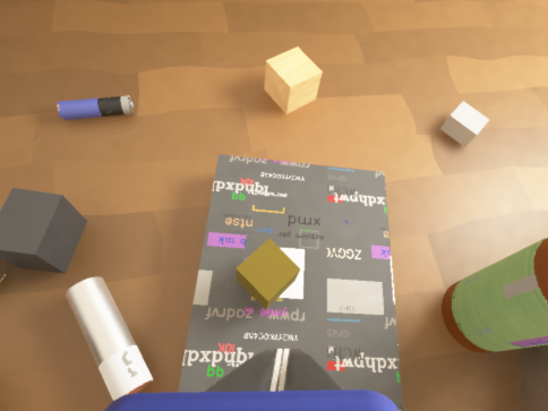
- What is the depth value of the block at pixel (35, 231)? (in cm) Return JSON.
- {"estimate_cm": 22}
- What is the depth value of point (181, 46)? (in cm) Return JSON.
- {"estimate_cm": 35}
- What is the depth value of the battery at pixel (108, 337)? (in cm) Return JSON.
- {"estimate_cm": 22}
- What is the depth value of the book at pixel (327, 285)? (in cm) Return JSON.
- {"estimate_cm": 23}
